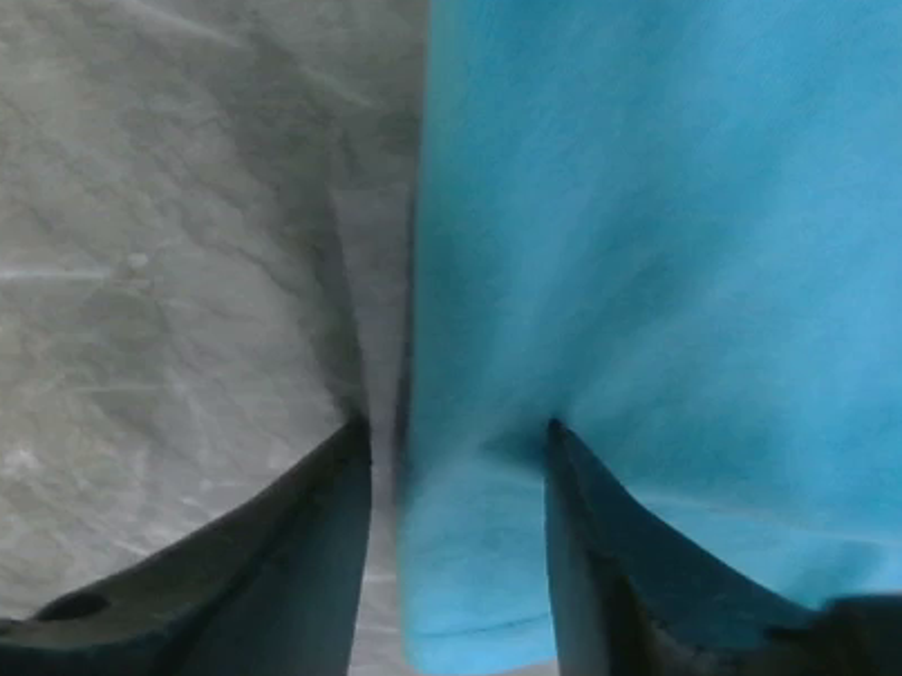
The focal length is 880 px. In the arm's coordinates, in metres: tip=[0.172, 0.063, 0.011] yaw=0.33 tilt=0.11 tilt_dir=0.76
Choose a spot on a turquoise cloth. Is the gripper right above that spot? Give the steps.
Turquoise cloth: pixel (804, 191)
Going straight down, the gripper lands at: (453, 446)
Error right in the image ≈ 0.049 m
Error up in the image ≈ 0.050 m
Image right, in the arm's axes = (cos(yaw), sin(yaw)) = (cos(0.33), sin(0.33)) = (0.946, 0.324)
Image up, in the arm's axes = (-sin(yaw), cos(yaw)) = (-0.324, 0.946)
Move = error right × image right + error up × image up = 0.049 × (0.946, 0.324) + 0.050 × (-0.324, 0.946) = (0.030, 0.063) m
New position = tip + move = (0.172, 0.063) + (0.030, 0.063) = (0.202, 0.126) m
Length of the move = √(0.030² + 0.063²) = 0.070 m
Lined up (within 0.02 m)? 0.070 ≥ 0.02, so no
